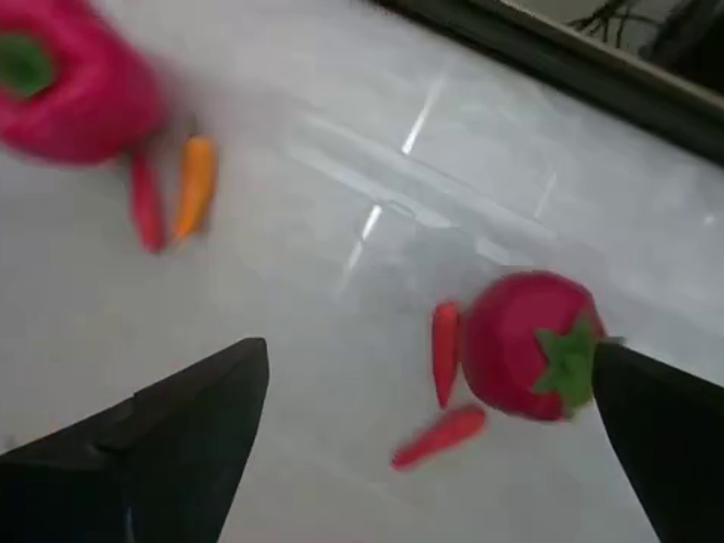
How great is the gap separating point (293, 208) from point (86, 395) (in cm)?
16.9

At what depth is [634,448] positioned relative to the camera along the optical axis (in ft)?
0.290

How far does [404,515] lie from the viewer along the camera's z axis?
268 mm

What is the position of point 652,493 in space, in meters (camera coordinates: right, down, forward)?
(0.052, 0.040, 0.084)

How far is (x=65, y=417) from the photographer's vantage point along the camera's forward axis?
301mm

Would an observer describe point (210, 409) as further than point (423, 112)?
No

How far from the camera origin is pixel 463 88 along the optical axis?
252 mm

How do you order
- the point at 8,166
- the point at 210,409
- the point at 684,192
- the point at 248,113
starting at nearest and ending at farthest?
the point at 210,409
the point at 684,192
the point at 248,113
the point at 8,166

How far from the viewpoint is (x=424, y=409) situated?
0.263 meters

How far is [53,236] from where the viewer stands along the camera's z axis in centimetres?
29.8

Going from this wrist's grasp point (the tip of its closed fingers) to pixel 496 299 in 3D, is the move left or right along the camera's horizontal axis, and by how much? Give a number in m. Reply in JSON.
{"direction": "right", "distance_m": 0.043}

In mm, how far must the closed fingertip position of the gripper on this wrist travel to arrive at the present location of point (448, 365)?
150

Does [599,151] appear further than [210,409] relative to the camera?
Yes

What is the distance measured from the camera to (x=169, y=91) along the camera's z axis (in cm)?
28.0

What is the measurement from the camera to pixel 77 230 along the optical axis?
11.60 inches

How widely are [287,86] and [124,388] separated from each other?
198 mm

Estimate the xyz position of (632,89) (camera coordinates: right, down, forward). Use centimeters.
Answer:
(13.2, -8.9, 23.0)

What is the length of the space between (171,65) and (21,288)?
0.527 ft

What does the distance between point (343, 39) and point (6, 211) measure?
8.83 inches

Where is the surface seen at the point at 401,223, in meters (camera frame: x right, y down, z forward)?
(0.022, -0.025, 0.261)

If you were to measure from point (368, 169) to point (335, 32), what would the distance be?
76 millimetres

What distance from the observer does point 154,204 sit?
278 millimetres

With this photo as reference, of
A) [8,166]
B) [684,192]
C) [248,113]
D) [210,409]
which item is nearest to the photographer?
[210,409]

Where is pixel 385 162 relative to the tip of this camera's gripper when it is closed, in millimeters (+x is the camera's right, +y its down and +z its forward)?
(-4, -77, 152)

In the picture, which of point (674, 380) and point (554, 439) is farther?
point (554, 439)

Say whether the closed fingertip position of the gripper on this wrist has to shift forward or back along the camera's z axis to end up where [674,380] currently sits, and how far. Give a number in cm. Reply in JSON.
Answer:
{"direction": "back", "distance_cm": 2.7}

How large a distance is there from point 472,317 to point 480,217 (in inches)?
2.23
